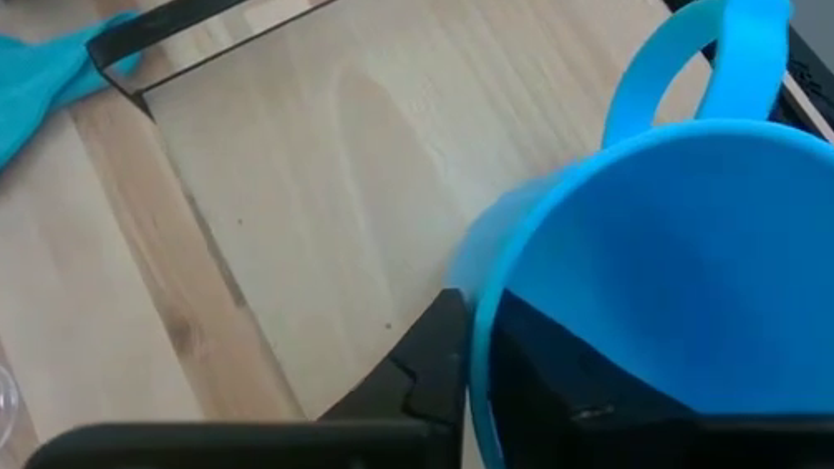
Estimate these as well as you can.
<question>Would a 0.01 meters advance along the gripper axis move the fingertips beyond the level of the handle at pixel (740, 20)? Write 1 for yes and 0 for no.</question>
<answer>0</answer>
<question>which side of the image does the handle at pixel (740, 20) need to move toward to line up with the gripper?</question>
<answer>left</answer>
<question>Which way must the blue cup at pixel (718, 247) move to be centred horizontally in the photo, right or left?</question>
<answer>left</answer>
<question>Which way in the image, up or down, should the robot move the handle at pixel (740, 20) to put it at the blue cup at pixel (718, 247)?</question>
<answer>down</answer>
